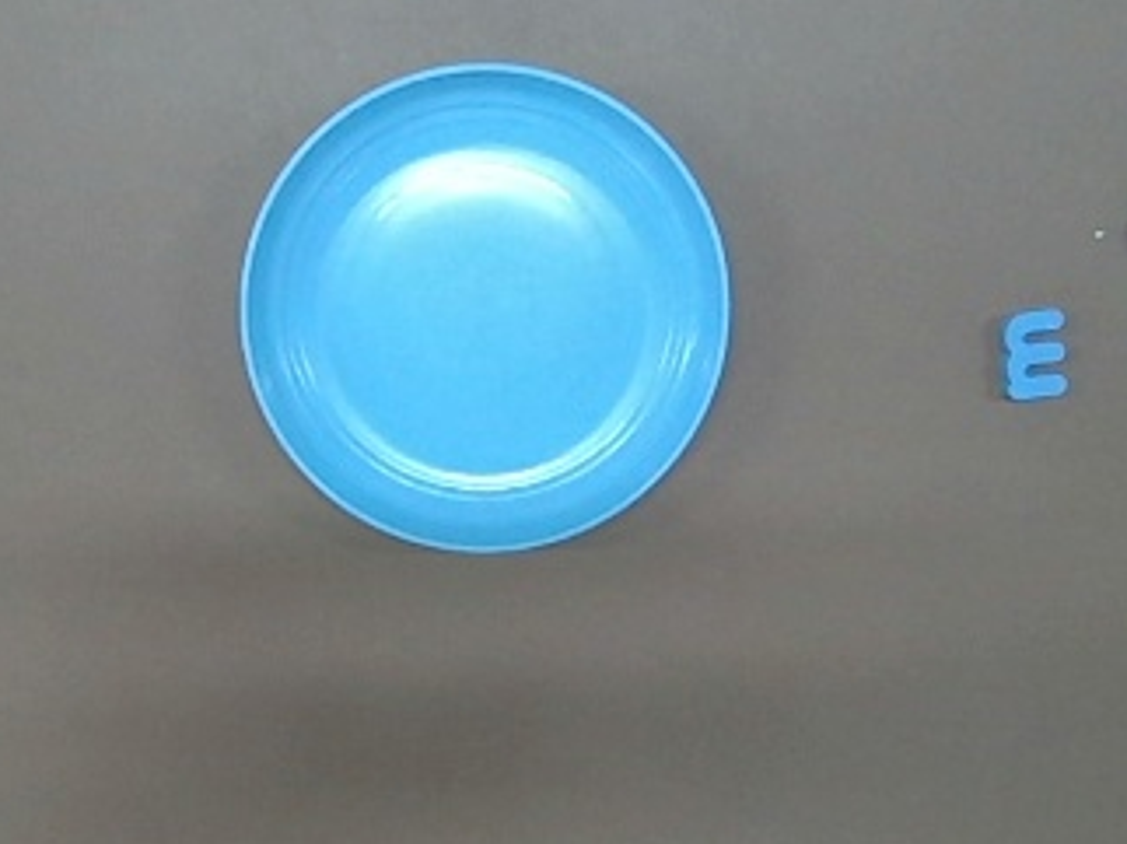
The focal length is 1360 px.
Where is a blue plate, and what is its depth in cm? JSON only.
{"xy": [484, 288], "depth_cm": 56.5}
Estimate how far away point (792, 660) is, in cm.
59.4
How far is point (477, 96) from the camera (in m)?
0.543
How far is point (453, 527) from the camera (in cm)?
56.8
